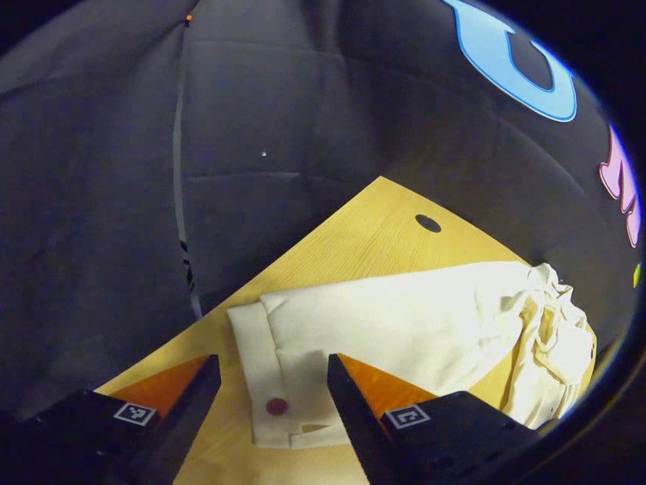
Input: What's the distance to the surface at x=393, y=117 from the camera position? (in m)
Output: 0.423m
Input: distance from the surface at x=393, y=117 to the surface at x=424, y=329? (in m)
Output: 0.435m
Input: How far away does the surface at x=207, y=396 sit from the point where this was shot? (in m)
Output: 0.096m
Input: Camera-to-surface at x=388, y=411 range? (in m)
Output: 0.075m
